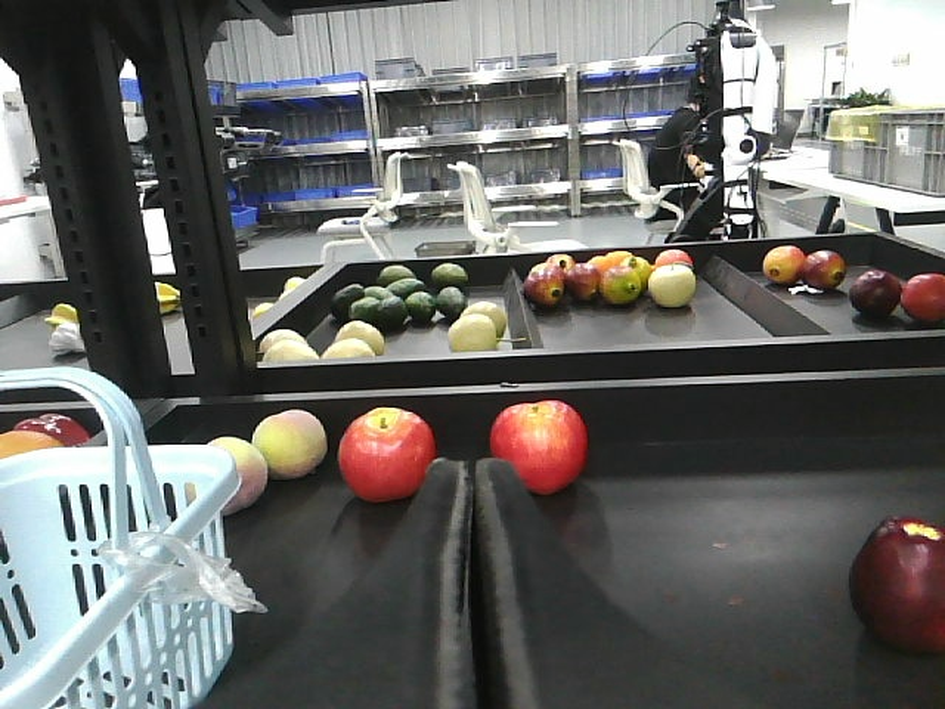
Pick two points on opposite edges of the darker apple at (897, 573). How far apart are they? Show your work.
Actual size ≈ 8.2 cm
Endpoints: (897, 519), (897, 647)
Size in pixels = 647 - 519 = 128 px
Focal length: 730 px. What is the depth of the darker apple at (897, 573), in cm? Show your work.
Depth = focal length × actual size / size in pixels = 730 × 8.2 / 128 = 46.8 cm
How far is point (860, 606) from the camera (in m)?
0.499
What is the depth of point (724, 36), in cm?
215.0
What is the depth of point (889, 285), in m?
1.169
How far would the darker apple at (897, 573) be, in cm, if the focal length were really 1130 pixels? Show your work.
Depth = focal length × actual size / size in pixels = 1130 × 8.2 / 128 = 72.4 cm
